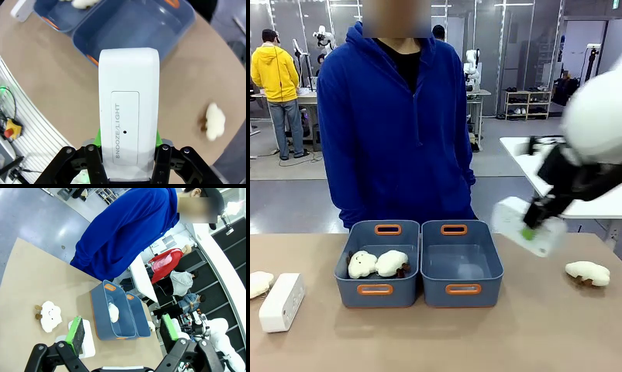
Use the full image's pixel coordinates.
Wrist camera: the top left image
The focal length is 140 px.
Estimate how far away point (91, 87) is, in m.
0.39
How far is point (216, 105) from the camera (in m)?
0.38
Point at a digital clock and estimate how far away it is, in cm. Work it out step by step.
Position in the image: (128, 96)
Opposite edges: (100, 113), (157, 113)
Size in pixels = 157 - 100 = 57 px
Actual size ≈ 4.4 cm
Depth = focal length × actual size / size in pixels = 140 × 4.4 / 57 = 10.8 cm
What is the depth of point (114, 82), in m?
0.10
